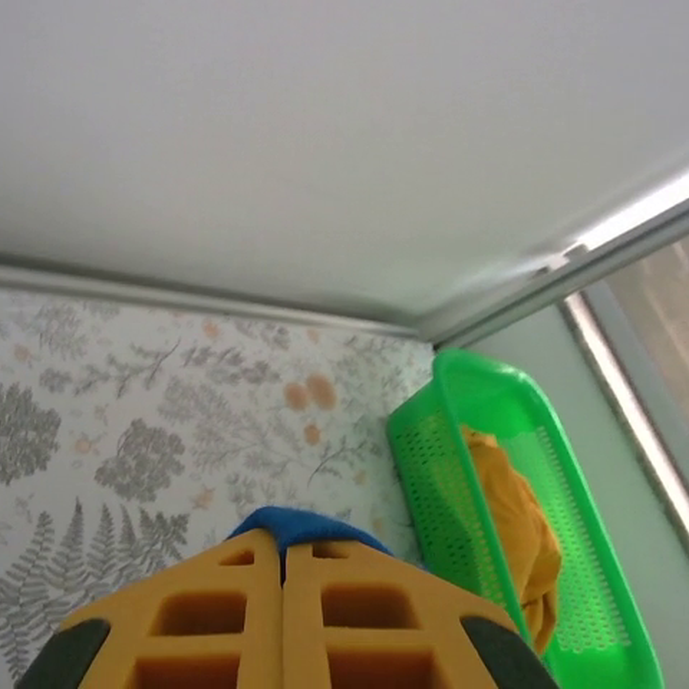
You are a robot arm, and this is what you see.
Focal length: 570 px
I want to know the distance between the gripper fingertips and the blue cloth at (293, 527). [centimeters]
0.8 centimetres
